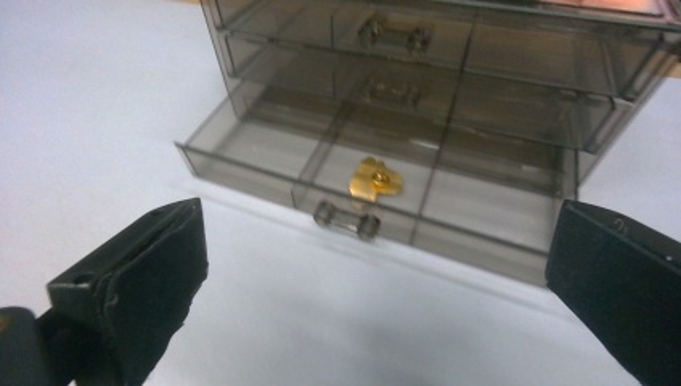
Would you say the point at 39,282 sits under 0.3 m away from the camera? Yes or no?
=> yes
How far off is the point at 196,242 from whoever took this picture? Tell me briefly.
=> Maybe 0.079 m.
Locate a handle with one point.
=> 346,221
